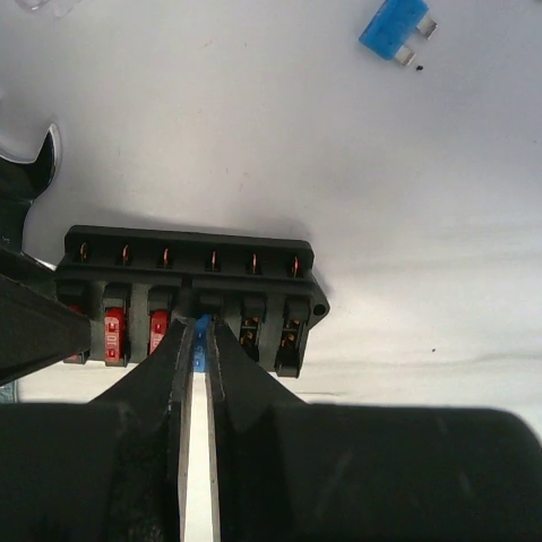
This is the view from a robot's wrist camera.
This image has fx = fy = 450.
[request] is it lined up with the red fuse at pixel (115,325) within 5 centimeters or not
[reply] Yes.
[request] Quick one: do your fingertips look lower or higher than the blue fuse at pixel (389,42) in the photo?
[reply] Lower.
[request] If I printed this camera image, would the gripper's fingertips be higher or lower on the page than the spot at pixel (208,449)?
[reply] Higher.
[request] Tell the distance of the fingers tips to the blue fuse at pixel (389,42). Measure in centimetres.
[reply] 11 centimeters.
